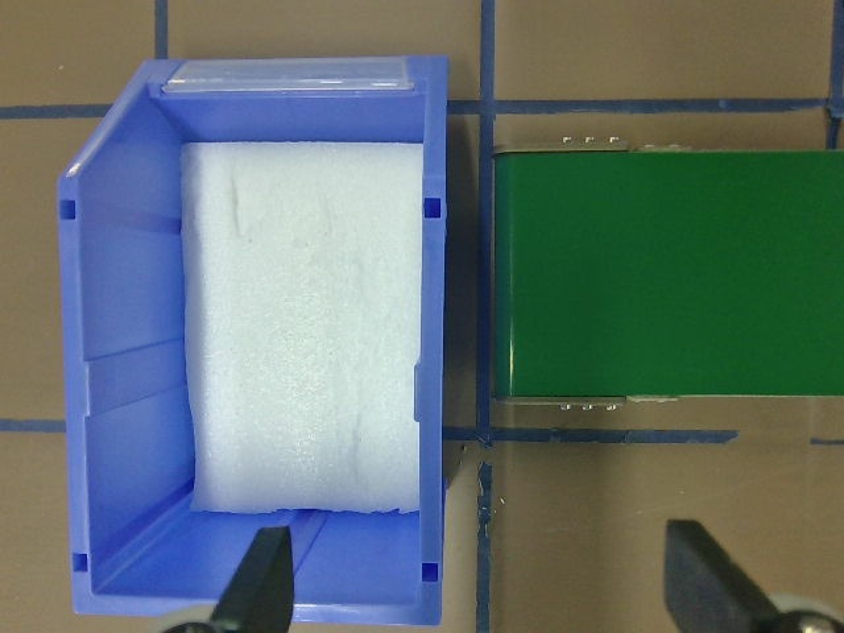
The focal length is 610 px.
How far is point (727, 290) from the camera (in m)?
0.371
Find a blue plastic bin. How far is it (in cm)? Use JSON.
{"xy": [148, 557], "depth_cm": 37.4}
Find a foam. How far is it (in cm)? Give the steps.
Position in the image: (303, 231)
Edge pixels: (301, 143), (301, 507)
Size in the image = 507 - 143 = 364 px
Real size ≈ 25.2 cm
Distance from the camera = focal length · real size / size in the image = 610 · 25.2 / 364 = 42.2 cm
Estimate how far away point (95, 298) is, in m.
0.336
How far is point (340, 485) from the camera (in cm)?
42.6
